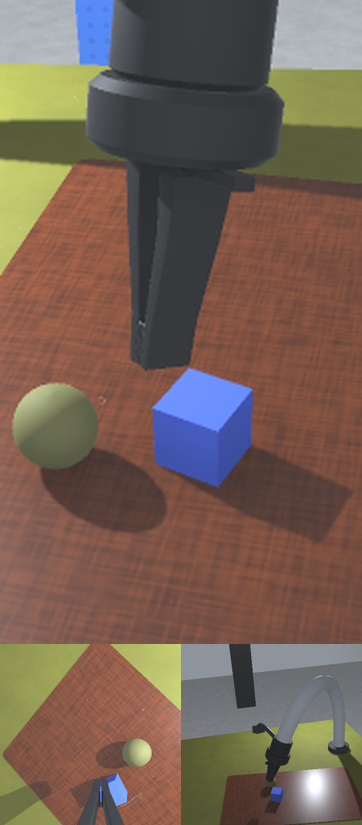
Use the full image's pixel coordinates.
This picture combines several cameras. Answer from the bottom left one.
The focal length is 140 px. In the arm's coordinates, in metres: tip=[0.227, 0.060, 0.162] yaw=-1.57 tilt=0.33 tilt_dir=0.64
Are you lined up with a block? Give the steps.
Block: at (116, 789)
Spot straight below the gripper: (109, 770)
Error right in the image ≈ 0.015 m
Error up in the image ≈ -0.016 m
Image right, in the arm's axes = (cos(yaw), sin(yaw)) = (cos(-1.57), sin(-1.57)) = (0.001, -1.000)
Image up, in the arm's axes = (-sin(yaw), cos(yaw)) = (1.000, 0.001)
Move = error right × image right + error up × image up = 0.015 × (0.001, -1.000) + (-0.016) × (1.000, 0.001) = (-0.016, -0.015) m
Target = tip + move = (0.227, 0.060) + (-0.016, -0.015) = (0.211, 0.045) m
Length of the move = √((-0.016)² + (-0.015)²) = 0.022 m
Lined up (within 0.02 m)? 0.022 ≥ 0.02, so no
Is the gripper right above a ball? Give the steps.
Ball: at (136, 752)
Spot straight below the gripper: (109, 770)
Error right in the image ≈ 0.040 m
Error up in the image ≈ 0.037 m
Image right, in the arm's axes = (cos(yaw), sin(yaw)) = (cos(-1.57), sin(-1.57)) = (0.001, -1.000)
Image up, in the arm's axes = (-sin(yaw), cos(yaw)) = (1.000, 0.001)
Move = error right × image right + error up × image up = 0.040 × (0.001, -1.000) + 0.037 × (1.000, 0.001) = (0.037, -0.040) m
Target = tip + move = (0.227, 0.060) + (0.037, -0.040) = (0.264, 0.020) m
Length of the move = √(0.037² + (-0.040)²) = 0.054 m
Lined up (within 0.02 m)? 0.054 ≥ 0.02, so no
